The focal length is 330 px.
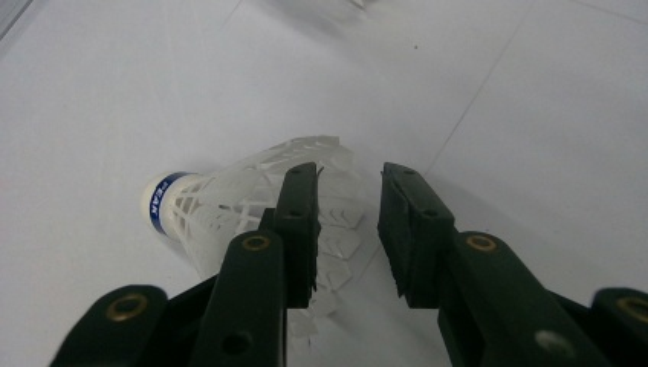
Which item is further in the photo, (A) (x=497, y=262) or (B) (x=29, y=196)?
(B) (x=29, y=196)

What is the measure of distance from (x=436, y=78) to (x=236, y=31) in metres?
0.10

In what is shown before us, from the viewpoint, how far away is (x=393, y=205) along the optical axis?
89 mm

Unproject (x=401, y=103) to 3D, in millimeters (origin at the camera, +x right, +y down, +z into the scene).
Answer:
(31, -32, 134)

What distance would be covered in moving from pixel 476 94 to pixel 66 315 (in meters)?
0.19

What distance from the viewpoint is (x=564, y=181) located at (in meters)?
0.12

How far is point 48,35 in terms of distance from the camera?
187 millimetres

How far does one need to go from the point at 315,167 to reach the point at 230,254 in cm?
4.1

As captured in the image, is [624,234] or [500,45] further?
[500,45]

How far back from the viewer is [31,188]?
16.4cm

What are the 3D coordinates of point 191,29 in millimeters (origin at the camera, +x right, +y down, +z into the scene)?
(-66, -77, 165)

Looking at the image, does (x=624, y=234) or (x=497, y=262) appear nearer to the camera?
(x=497, y=262)

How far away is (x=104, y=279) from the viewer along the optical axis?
14.3 centimetres

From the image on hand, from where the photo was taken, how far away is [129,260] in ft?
0.47

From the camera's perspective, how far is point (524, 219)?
11.4 centimetres

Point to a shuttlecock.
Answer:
[230, 207]

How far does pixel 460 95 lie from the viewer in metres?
0.13
